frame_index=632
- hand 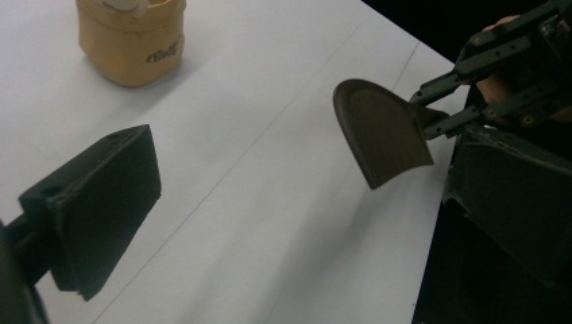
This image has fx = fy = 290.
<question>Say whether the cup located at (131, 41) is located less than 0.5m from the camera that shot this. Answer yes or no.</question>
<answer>yes</answer>
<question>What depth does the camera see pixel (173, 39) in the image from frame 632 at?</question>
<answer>I'd say 0.25m.</answer>
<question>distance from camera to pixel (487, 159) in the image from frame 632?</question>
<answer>0.07m, roughly.</answer>
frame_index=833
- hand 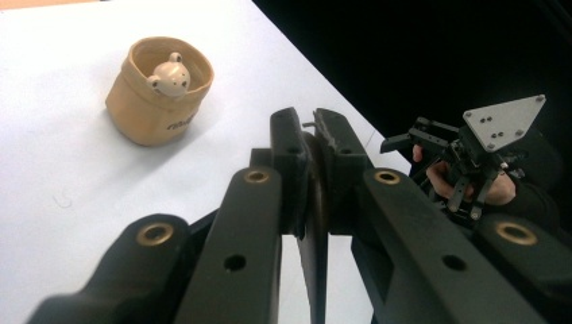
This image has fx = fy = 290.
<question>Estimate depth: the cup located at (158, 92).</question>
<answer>About 0.23m.</answer>
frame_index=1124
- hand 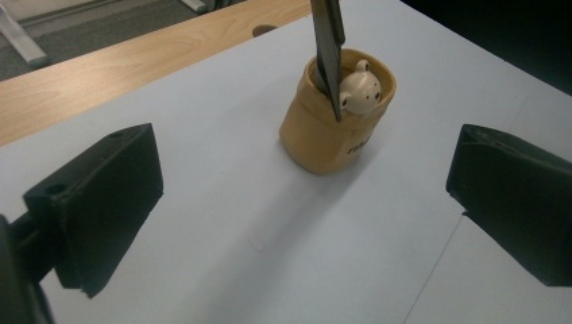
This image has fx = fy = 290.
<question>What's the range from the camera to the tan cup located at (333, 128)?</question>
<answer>Maybe 0.21m.</answer>
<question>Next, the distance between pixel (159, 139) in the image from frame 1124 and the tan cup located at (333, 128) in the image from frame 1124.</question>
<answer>Close to 0.15m.</answer>
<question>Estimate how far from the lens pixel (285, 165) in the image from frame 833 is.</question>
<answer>I'd say 0.09m.</answer>
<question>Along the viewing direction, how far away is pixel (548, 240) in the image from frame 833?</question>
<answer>I'd estimate 0.06m.</answer>
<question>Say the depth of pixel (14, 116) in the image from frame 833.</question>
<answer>I'd say 0.24m.</answer>
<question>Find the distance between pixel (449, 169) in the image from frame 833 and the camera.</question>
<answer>About 0.37m from the camera.</answer>
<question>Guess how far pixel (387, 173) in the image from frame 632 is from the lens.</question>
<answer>It's roughly 0.12m from the lens.</answer>
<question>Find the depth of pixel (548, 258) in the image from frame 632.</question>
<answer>Looks like 0.06m.</answer>
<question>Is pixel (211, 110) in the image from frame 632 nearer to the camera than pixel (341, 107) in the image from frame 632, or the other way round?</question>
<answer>Should be pixel (341, 107) in the image from frame 632.</answer>
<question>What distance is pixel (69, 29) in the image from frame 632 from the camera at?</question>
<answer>Maybe 0.27m.</answer>
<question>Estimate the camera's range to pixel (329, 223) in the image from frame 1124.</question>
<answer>0.23m, roughly.</answer>
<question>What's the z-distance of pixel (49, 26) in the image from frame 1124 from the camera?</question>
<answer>1.19m.</answer>
